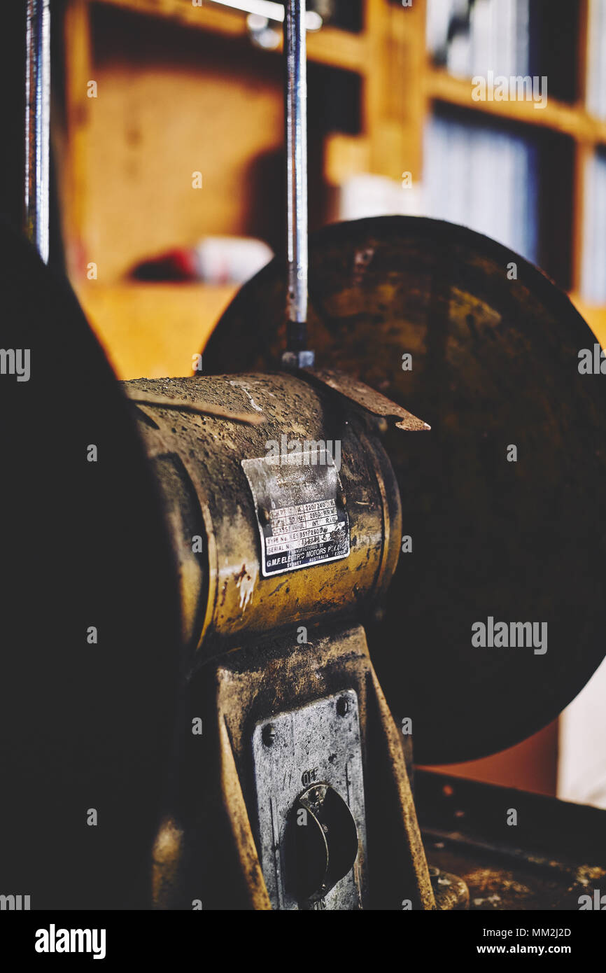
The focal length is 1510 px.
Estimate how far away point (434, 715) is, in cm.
111.6
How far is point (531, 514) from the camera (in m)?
1.050
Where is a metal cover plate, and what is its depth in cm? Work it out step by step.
Location: (292, 775)
Edges: (298, 908), (311, 703)
Apparent span = √((311 - 298)² + (908 - 703)²) = 205 px
Actual span ≈ 13.0 cm
Distance from the camera = focal length · actual span / apparent span = 1510 · 13.0 / 205 = 95.8 cm
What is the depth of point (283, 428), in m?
0.978
